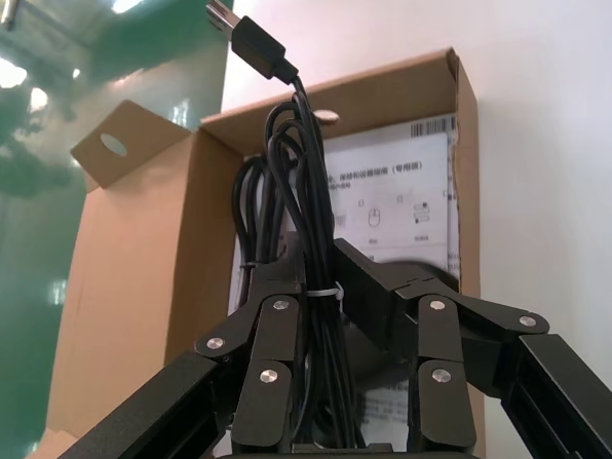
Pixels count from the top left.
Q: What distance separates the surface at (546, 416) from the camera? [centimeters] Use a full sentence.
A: The z-distance from the camera to the surface at (546, 416) is 9.8 centimeters.
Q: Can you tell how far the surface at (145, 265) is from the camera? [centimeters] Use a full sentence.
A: In camera coordinates, the surface at (145, 265) has a depth of 32.7 centimeters.
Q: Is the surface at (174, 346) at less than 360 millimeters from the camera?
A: yes
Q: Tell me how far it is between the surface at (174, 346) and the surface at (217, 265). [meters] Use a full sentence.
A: The surface at (174, 346) and the surface at (217, 265) are 0.067 meters apart.
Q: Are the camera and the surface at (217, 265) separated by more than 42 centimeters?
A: no
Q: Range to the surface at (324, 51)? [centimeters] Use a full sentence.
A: The surface at (324, 51) sits 35.7 centimeters from the camera.
